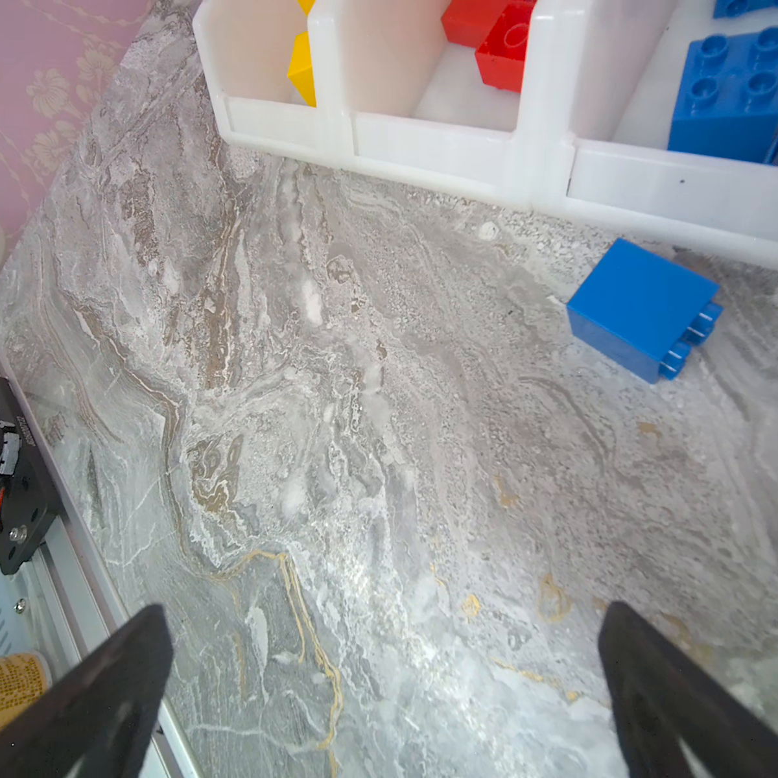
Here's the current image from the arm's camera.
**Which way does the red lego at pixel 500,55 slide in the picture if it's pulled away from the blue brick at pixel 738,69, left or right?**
Left.

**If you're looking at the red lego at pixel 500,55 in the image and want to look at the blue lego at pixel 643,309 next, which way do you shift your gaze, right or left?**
Right.

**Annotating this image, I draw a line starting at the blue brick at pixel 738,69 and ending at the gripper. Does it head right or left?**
Left.

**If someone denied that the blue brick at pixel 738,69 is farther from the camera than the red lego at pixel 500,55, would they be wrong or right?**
Right.

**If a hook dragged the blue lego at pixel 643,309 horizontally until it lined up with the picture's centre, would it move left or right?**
Left.

